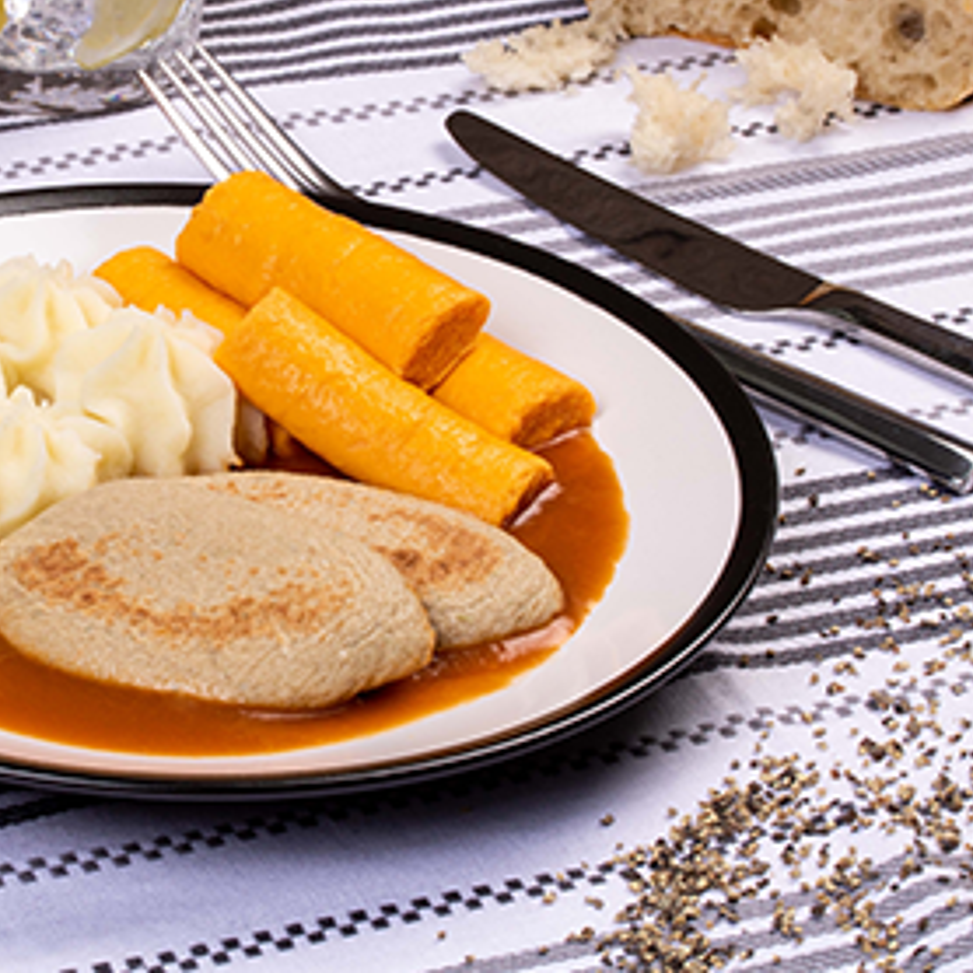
gripper opening for the chopped carrot piece near (x=372, y=414):
2.5 cm
the chopped carrot piece near (x=372, y=414) measured length:
8.0 cm
